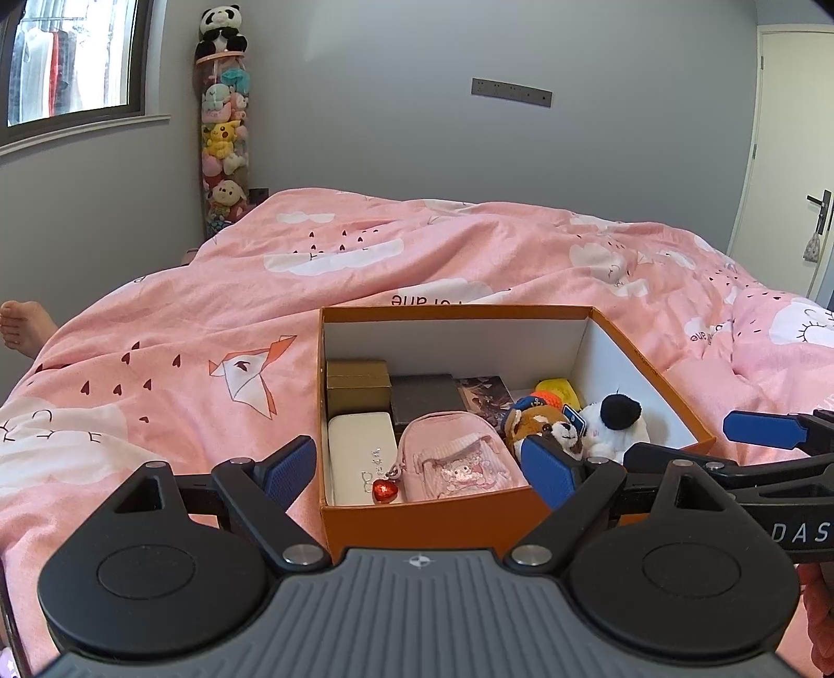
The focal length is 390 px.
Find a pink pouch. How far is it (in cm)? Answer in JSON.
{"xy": [450, 452], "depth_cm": 28.4}
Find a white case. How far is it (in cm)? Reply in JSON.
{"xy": [360, 441], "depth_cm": 33.0}
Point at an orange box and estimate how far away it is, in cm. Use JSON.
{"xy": [525, 344], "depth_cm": 41.5}
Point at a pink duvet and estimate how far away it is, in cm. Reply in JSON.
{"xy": [192, 365], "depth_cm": 38.4}
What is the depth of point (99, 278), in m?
1.123
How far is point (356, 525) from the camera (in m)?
0.186
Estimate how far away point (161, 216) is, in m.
1.467
